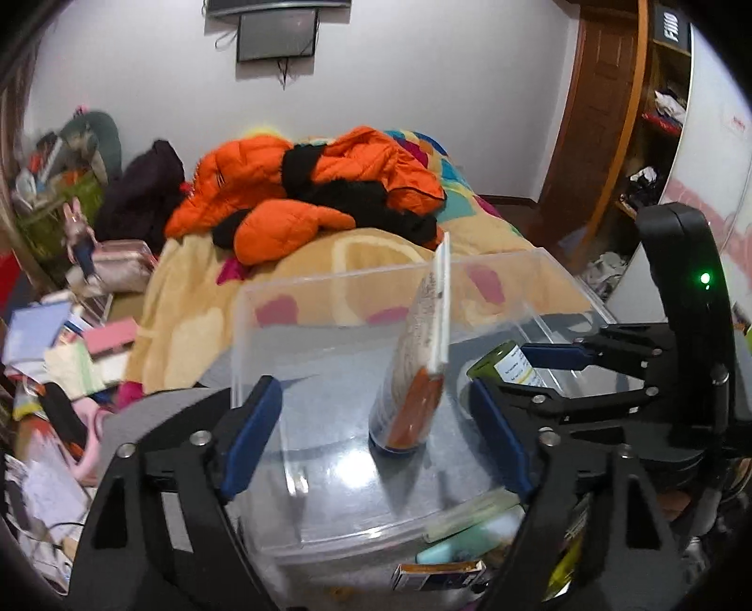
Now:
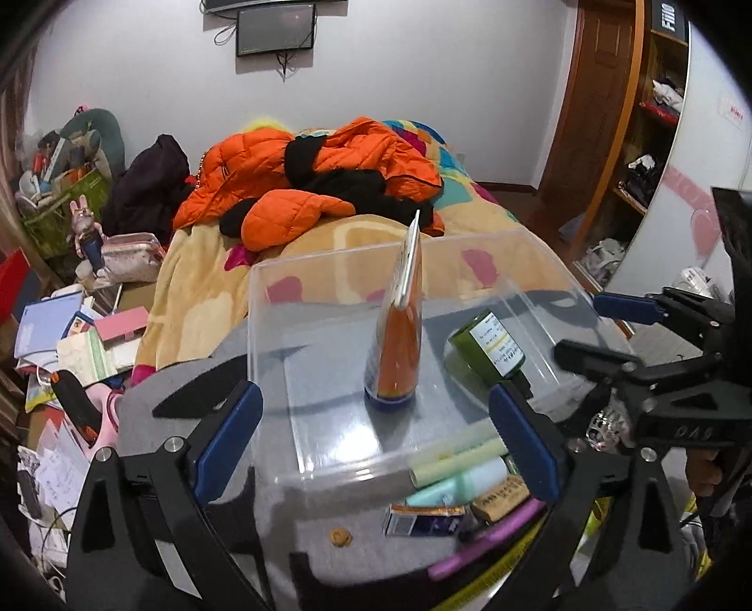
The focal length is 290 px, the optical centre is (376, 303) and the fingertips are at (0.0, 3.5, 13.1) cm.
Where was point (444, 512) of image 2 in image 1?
[459, 569]
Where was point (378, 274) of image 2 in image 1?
[381, 295]
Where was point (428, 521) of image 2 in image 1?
[441, 578]
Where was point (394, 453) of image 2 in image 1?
[406, 518]
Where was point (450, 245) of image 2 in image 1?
[456, 263]
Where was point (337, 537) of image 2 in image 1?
[339, 595]
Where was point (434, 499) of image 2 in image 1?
[448, 555]
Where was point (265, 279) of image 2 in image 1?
[255, 301]
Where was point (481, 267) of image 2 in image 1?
[489, 287]
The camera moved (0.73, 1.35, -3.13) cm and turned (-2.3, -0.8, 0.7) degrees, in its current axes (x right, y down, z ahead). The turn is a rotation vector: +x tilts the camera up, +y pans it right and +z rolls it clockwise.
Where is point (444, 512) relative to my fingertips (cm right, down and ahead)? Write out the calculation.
Same point in image 1: (459, 569)
Lens distortion: too large to triangulate
Estimated depth ≈ 13.6 cm
Right of the camera ≈ 4.0 cm
Down from the camera ≈ 12.5 cm
From the fingertips = (right, down, depth) − fingertips = (4.0, 12.5, 13.6) − (0.0, 3.5, 13.1) = (4.0, 9.0, 0.5) cm
Is that point where the fingertips would close? no
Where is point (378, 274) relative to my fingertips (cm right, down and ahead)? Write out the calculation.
Same point in image 1: (381, 295)
Lens distortion: small
Without the rotation = (381, 295) rotated by (2.3, 0.8, -0.7) degrees = (385, 283)
Parallax in y = 283 − 274 = 9 px, too small to triangulate
Estimated depth ≈ 24.6 cm
Right of the camera = (x − centre x) × depth / focal length = (378 − 376) × 24.6 / 290 = 0.2 cm
Down from the camera = (y − centre y) × depth / focal length = (274 − 303) × 24.6 / 290 = -2.5 cm
From the fingertips = (right, down, depth) − fingertips = (0.2, -2.5, 24.6) − (0.0, 3.5, 13.1) = (0.2, -6.0, 11.5) cm
Is that point where the fingertips would close? no
